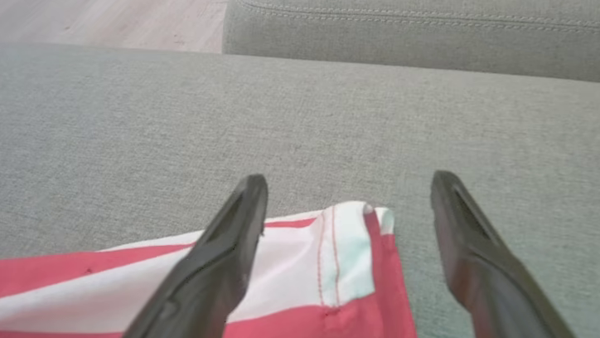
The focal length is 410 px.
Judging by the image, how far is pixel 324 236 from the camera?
145mm

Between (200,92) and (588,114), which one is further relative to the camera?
(200,92)

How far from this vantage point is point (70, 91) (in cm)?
28.3

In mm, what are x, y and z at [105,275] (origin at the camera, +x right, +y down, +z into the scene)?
(-64, 35, 143)

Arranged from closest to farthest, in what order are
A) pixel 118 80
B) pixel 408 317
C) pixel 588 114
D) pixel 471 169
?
pixel 408 317 → pixel 471 169 → pixel 588 114 → pixel 118 80

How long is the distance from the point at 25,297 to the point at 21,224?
75 millimetres

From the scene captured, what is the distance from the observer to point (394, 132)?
21.5 cm

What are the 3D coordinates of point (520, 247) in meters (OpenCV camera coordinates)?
(0.089, 0.032, 0.159)

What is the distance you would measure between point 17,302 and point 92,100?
0.161 metres

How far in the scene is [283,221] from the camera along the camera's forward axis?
173 mm

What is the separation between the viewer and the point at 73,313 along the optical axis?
14.2 cm

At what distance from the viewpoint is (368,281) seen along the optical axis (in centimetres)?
12.7

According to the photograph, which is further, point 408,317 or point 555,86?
point 555,86

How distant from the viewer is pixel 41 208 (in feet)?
0.690

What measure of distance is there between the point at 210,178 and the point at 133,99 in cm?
9.9

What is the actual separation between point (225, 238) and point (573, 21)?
0.367 meters

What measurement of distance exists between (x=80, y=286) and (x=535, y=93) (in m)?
0.248

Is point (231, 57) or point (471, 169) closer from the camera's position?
point (471, 169)

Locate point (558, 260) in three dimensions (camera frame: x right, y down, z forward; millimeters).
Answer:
(103, 37, 153)

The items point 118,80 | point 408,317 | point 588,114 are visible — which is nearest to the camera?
point 408,317

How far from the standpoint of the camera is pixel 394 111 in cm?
22.9

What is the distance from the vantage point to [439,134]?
0.689 feet
